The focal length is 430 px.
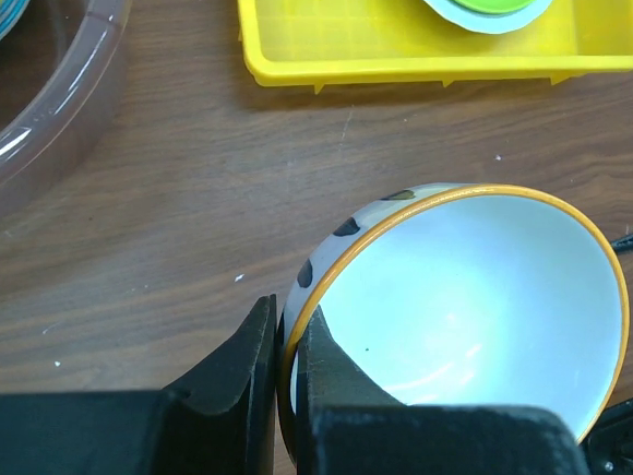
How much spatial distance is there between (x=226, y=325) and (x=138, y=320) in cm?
6.9

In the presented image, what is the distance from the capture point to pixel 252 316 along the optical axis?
126 mm

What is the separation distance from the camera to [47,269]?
318mm

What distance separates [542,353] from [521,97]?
0.352 meters

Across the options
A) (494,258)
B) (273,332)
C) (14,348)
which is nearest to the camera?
(273,332)

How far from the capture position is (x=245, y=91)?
35.8 cm

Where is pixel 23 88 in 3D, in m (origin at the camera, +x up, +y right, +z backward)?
(0.111, -0.220, -0.315)

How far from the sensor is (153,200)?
0.338 metres

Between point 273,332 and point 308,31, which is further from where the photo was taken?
point 308,31

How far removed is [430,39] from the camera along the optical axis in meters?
0.398

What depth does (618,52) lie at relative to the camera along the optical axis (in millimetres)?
405

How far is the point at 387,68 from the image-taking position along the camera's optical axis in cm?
32.2

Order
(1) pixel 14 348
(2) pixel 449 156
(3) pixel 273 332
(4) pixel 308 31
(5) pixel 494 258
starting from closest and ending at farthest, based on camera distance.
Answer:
1. (3) pixel 273 332
2. (5) pixel 494 258
3. (1) pixel 14 348
4. (4) pixel 308 31
5. (2) pixel 449 156

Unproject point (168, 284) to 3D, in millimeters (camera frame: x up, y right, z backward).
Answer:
(-38, -119, -340)

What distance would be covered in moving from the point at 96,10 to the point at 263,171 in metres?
0.190

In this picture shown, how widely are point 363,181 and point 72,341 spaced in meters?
0.271

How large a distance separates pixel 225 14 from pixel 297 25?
61 mm

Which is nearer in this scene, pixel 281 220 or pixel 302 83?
pixel 302 83

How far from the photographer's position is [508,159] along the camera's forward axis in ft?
1.389

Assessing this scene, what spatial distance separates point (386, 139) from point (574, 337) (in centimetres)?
27.4

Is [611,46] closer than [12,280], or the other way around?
[12,280]

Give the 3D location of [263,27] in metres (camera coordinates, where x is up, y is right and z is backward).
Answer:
(0.177, -0.045, -0.359)

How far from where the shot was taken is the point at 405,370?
0.160m
